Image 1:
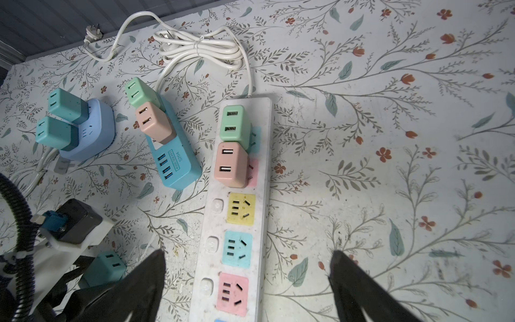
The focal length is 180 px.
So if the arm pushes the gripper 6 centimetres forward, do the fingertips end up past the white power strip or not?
No

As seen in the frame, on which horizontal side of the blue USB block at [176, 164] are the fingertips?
right

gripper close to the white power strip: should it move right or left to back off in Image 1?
right

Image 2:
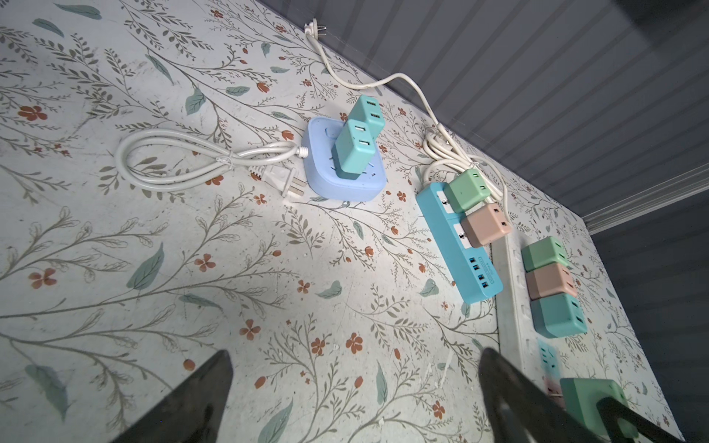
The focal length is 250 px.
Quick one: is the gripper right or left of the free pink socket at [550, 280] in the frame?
left

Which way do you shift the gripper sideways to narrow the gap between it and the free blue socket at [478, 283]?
right

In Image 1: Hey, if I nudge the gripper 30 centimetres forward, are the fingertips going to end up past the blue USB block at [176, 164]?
Yes

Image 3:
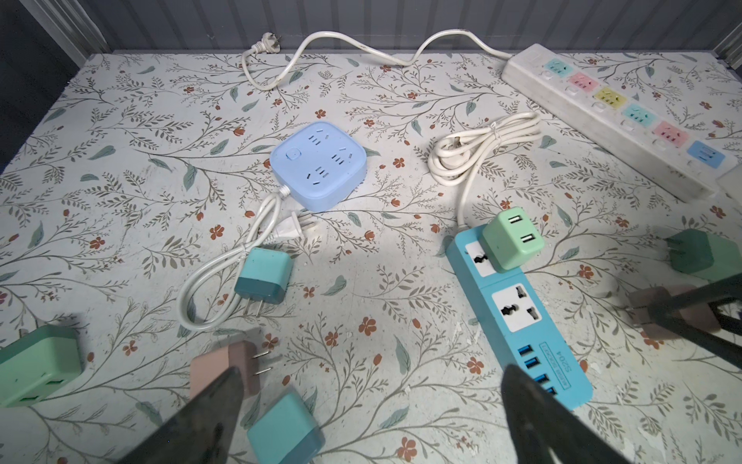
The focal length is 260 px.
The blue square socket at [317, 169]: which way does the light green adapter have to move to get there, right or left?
left

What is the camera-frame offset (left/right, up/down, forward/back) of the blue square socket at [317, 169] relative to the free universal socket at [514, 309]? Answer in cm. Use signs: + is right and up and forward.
(-19.3, 13.5, 6.6)

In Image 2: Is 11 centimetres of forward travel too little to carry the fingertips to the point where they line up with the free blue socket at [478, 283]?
Yes

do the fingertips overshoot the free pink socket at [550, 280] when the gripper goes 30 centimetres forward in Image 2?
Yes

